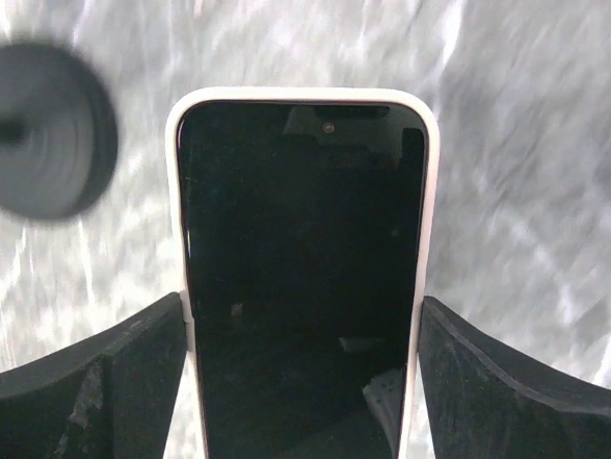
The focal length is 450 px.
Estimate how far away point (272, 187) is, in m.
0.12
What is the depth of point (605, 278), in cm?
20.3
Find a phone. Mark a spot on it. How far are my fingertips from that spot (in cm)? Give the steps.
Where the fingertips would meet: pixel (302, 304), depth ≈ 14.9 cm
Phone: pixel (303, 163), depth ≈ 12.3 cm
Ahead = object depth - fingertip depth = 12.3 - 14.9 = -2.6 cm
Right of the fingertips ≈ 0.1 cm
Down from the fingertips ≈ -4.1 cm
Total distance = sqrt(ahead^2 + right^2 + down^2) = sqrt((-2.6)^2 + 0.1^2 + (-4.1)^2) = 4.9 cm
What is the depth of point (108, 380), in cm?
9.1
